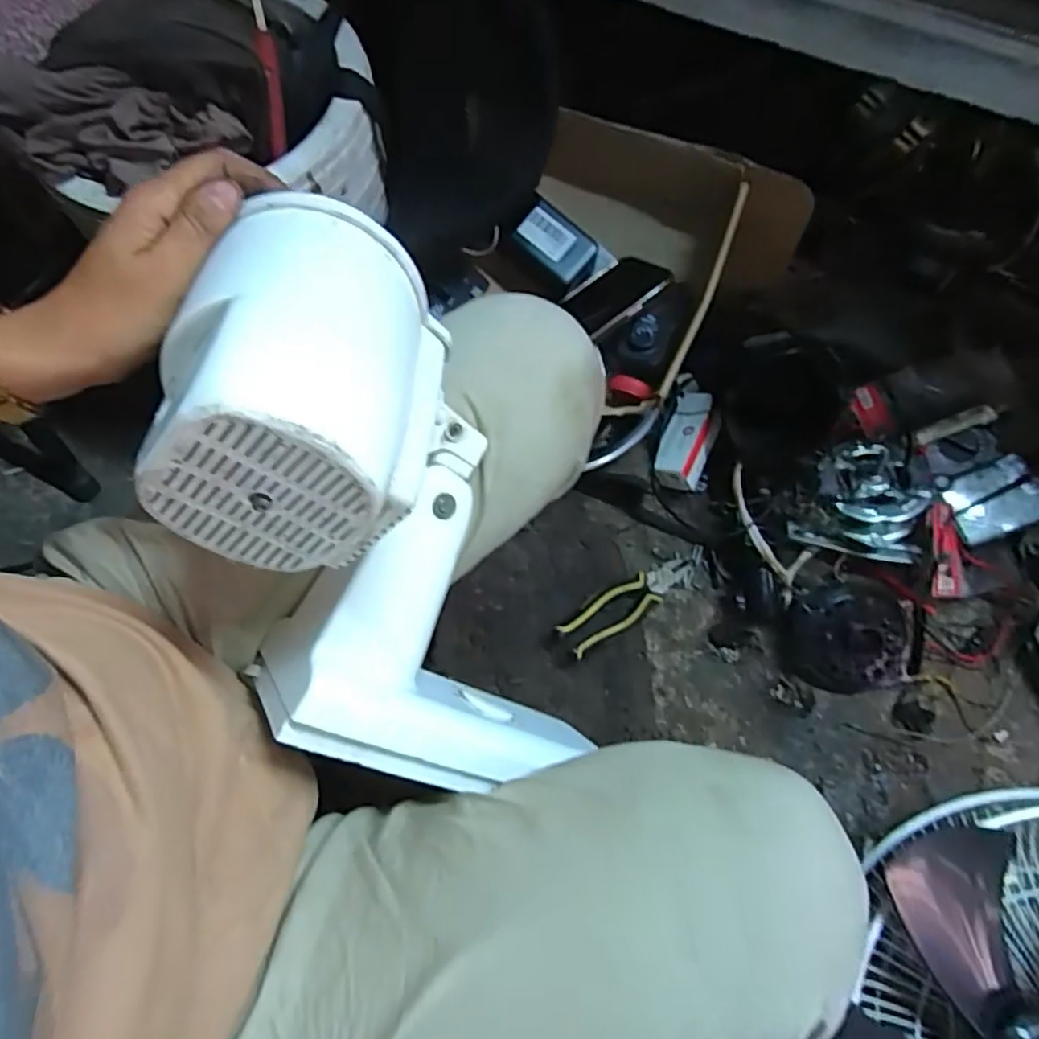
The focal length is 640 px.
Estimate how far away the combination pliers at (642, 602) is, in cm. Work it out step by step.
Edge pixels: (568, 650), (698, 563)
Physical size across the view ≈ 17.6 cm
Size in the image = √((698 − 568)² + (650 − 563)²) = 156 px
Distance from the camera = focal length × physical size / size in the image = 640 × 17.6 / 156 = 72.2 cm
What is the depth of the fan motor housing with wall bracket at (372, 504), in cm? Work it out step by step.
Edge pixels: (262, 194), (477, 795)
Physical size across the view ≈ 33.1 cm
Size in the image = √((477 − 262)² + (795 − 194)²) = 638 px
Distance from the camera = focal length × physical size / size in the image = 640 × 33.1 / 638 = 33.2 cm
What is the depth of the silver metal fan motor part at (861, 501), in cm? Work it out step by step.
Edge pixels: (788, 498), (935, 498)
Physical size across the view ≈ 16.8 cm
Size in the image = 935 − 788 = 147 px
Distance from the camera = focal length × physical size / size in the image = 640 × 16.8 / 147 = 73.1 cm
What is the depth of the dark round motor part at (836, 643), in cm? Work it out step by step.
Edge pixels: (777, 636), (911, 636)
Physical size across the view ≈ 14.8 cm
Size in the image = 911 − 777 = 134 px
Distance from the camera = focal length × physical size / size in the image = 640 × 14.8 / 134 = 70.7 cm
